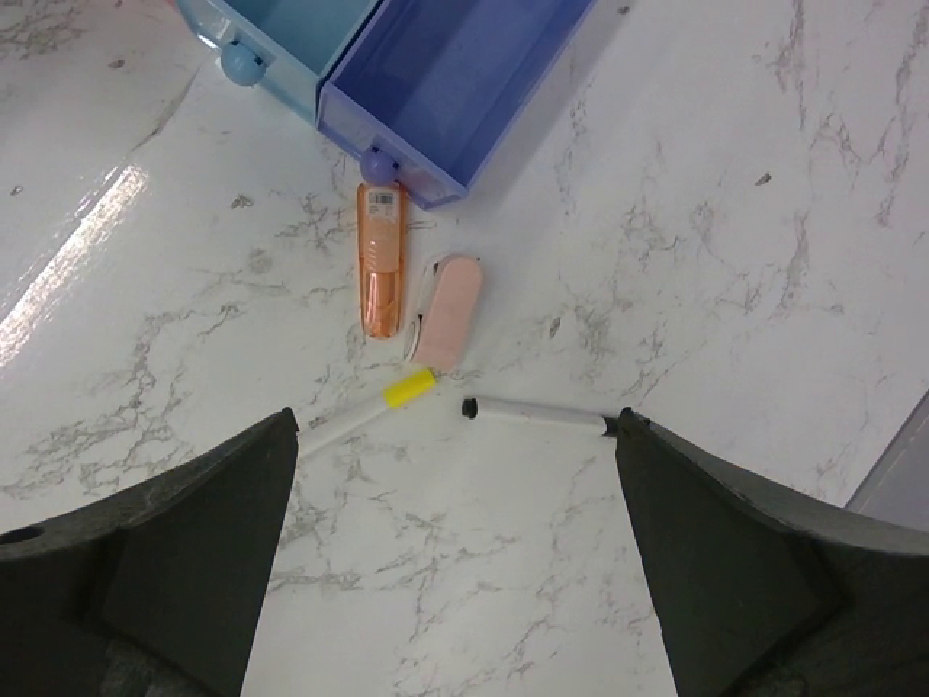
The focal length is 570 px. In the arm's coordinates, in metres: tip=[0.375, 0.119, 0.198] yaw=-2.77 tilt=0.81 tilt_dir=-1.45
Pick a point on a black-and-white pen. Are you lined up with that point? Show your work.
Black-and-white pen: pixel (475, 407)
Where the gripper would land, going straight down: (375, 359)
Gap right in the image ~ 0.057 m
Gap up in the image ~ -0.030 m
Image right, in the arm's axes = (cos(yaw), sin(yaw)) = (cos(-2.77), sin(-2.77)) = (-0.932, -0.363)
Image up, in the arm's axes = (-sin(yaw), cos(yaw)) = (0.363, -0.932)
Move = gap right * image right + gap up * image up = 0.057 * (-0.932, -0.363) + (-0.030) * (0.363, -0.932) = (-0.064, 0.007) m
Target = tip + move = (0.375, 0.119) + (-0.064, 0.007) = (0.311, 0.126) m
Distance to move = sqrt((-0.064)**2 + 0.007**2) = 0.064 m
Lined up (within 0.02 m)? 0.064 >= 0.02, so no
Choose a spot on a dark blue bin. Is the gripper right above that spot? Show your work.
Dark blue bin: pixel (430, 86)
Where the gripper would land, going straight down: (375, 359)
Gap right in the image ~ 0.030 m
Gap up in the image ~ 0.149 m
Image right, in the arm's axes = (cos(yaw), sin(yaw)) = (cos(-2.77), sin(-2.77)) = (-0.932, -0.363)
Image up, in the arm's axes = (-sin(yaw), cos(yaw)) = (0.363, -0.932)
Move = gap right * image right + gap up * image up = 0.030 * (-0.932, -0.363) + 0.149 * (0.363, -0.932) = (0.026, -0.150) m
Target = tip + move = (0.375, 0.119) + (0.026, -0.150) = (0.401, -0.031) m
Distance to move = sqrt(0.026**2 + (-0.150)**2) = 0.152 m
Lined up (within 0.02 m)? 0.152 >= 0.02, so no
